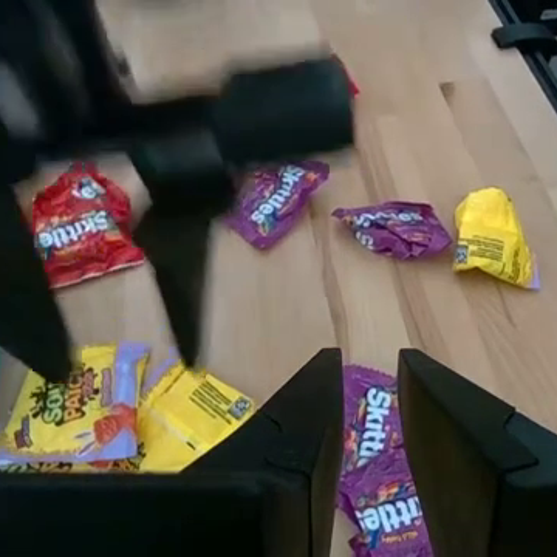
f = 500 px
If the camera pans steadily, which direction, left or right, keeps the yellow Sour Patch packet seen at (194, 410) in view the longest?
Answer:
left
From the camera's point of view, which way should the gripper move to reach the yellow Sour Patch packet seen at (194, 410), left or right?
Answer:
left
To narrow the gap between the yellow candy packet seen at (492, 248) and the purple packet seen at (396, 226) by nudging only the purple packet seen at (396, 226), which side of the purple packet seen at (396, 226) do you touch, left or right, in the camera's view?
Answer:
left
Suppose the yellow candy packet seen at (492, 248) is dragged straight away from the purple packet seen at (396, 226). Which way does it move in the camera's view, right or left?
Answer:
right
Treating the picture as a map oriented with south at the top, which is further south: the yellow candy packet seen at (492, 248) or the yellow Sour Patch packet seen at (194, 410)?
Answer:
the yellow candy packet
